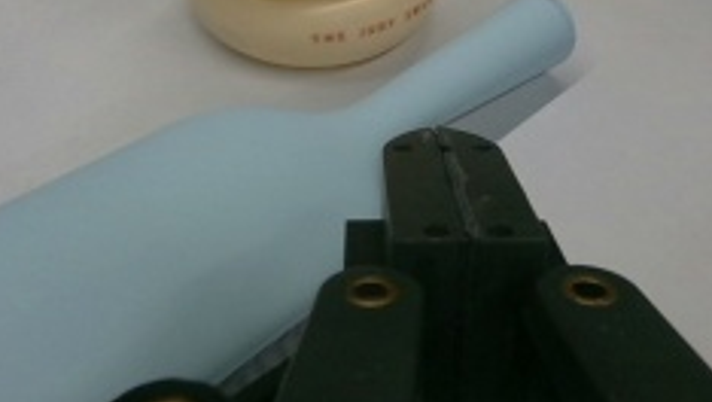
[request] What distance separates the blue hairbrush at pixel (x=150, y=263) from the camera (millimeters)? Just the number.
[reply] 168
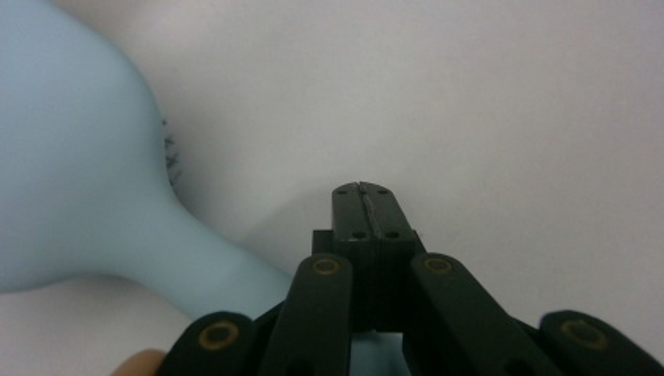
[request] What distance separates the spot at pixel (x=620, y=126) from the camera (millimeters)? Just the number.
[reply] 126
